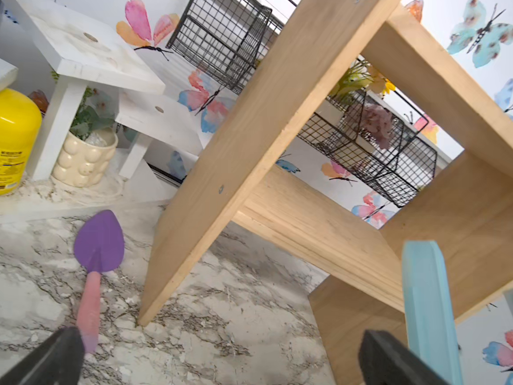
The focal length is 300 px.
1. Suppose the yellow bottle @ (x=2, y=126) and the purple trowel switched positions. On which side of the yellow bottle @ (x=2, y=126) would the purple trowel then be, right or left?
Left
2. To keep a tool well away from the yellow bottle @ (x=2, y=126), on which side of the purple trowel should it wait, right or left in the image?
Right
